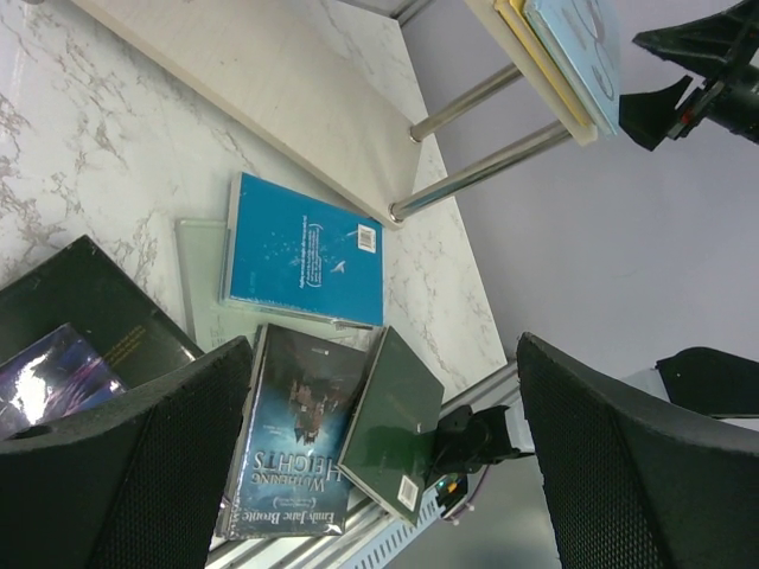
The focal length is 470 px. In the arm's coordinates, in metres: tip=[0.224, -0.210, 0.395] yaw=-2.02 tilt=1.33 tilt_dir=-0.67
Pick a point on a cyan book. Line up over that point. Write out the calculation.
Cyan book: at (304, 257)
Spot straight below the gripper: (97, 421)
Error right in the picture ≈ 0.171 m
Error up in the picture ≈ 0.197 m
Picture right, in the arm's axes = (cos(yaw), sin(yaw)) = (cos(-2.02), sin(-2.02)) = (-0.434, -0.901)
Picture up, in the arm's axes = (-sin(yaw), cos(yaw)) = (0.901, -0.434)
Move = error right × picture right + error up × picture up = 0.171 × (-0.434, -0.901) + 0.197 × (0.901, -0.434) = (0.103, -0.240) m
New position = tip + move = (0.224, -0.210) + (0.103, -0.240) = (0.327, -0.450) m
Length of the move = √(0.103² + (-0.240)²) = 0.261 m
Lined up before the move (within 0.02 m)? 0.261 ≥ 0.02, so no
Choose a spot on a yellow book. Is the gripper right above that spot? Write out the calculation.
Yellow book: at (554, 76)
Spot straight below the gripper: (97, 421)
Error right in the picture ≈ 0.227 m
Error up in the picture ≈ 0.287 m
Picture right, in the arm's axes = (cos(yaw), sin(yaw)) = (cos(-2.02), sin(-2.02)) = (-0.434, -0.901)
Picture up, in the arm's axes = (-sin(yaw), cos(yaw)) = (0.901, -0.434)
Move = error right × picture right + error up × picture up = 0.227 × (-0.434, -0.901) + 0.287 × (0.901, -0.434) = (0.160, -0.329) m
New position = tip + move = (0.224, -0.210) + (0.160, -0.329) = (0.384, -0.539) m
Length of the move = √(0.160² + (-0.329)²) = 0.366 m
Lined up (within 0.02 m)? 0.366 ≥ 0.02, so no
